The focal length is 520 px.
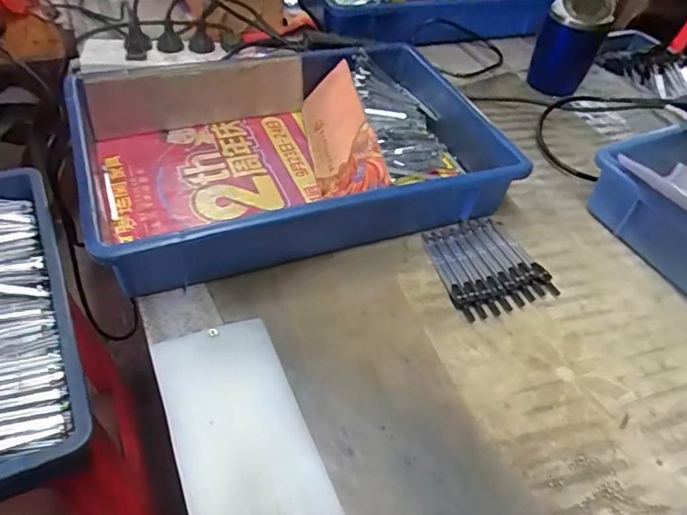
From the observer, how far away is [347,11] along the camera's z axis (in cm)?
70.1

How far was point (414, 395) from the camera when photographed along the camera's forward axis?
1.388ft

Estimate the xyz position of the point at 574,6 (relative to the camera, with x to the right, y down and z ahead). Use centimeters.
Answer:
(29.8, -32.3, 67.2)

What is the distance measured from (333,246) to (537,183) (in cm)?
28.0

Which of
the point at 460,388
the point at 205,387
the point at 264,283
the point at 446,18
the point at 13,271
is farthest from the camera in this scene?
the point at 446,18

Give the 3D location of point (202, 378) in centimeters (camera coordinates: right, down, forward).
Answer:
(-10.7, 9.1, 39.4)

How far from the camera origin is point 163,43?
0.634 m

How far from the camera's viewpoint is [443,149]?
632 millimetres

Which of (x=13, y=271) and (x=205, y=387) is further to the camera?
(x=13, y=271)

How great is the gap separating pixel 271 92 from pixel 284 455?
458 mm

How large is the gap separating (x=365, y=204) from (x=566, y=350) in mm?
223

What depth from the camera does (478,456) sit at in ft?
1.286

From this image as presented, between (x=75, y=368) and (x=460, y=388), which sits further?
(x=75, y=368)

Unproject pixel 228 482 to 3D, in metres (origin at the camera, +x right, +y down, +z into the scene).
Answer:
(-0.078, 0.152, 0.350)

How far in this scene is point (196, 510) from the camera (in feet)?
1.105

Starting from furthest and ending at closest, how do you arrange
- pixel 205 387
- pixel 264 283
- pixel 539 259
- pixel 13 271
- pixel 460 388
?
1. pixel 13 271
2. pixel 539 259
3. pixel 264 283
4. pixel 460 388
5. pixel 205 387

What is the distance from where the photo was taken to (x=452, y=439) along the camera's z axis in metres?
0.398

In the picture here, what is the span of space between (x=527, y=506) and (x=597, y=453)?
0.077 meters

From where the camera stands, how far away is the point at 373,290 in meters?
0.493

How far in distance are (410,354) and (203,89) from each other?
14.34 inches

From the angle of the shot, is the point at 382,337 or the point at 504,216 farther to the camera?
the point at 504,216

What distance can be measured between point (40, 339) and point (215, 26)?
0.436 metres

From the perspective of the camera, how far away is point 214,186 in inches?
21.54
